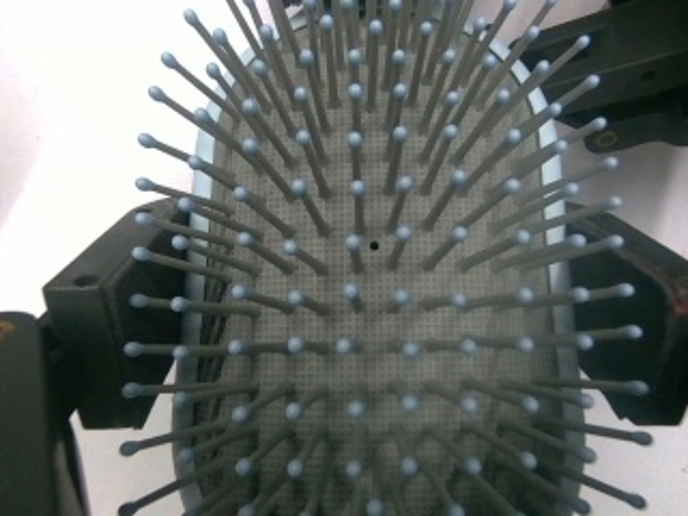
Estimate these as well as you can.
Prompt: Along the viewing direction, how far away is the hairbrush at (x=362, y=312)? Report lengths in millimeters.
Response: 81

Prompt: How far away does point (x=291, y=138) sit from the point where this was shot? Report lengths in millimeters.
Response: 89

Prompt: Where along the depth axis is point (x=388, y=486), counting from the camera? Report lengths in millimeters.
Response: 73

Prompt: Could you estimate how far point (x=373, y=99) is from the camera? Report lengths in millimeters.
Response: 90

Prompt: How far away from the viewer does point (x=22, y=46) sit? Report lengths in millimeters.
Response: 166

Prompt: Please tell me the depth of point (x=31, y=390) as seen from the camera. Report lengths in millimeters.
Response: 53

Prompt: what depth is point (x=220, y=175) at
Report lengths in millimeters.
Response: 82

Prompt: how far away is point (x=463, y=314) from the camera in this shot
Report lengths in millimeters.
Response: 81

